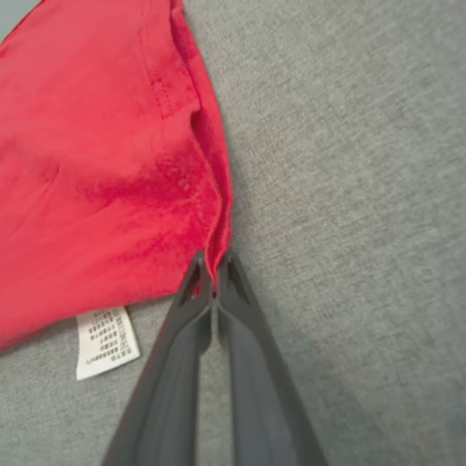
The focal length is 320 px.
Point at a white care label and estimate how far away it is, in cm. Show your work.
Position in the image: (105, 339)
Endpoints: (92, 311), (109, 370)
Span in pixels = sqrt((109 - 92)^2 + (370 - 311)^2) = 61 px
Physical span: about 2.2 cm
Depth = focal length * physical span / span in pixels = 320 * 2.2 / 61 = 11.5 cm
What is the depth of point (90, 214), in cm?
12.7
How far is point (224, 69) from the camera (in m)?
0.117
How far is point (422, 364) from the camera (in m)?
0.071
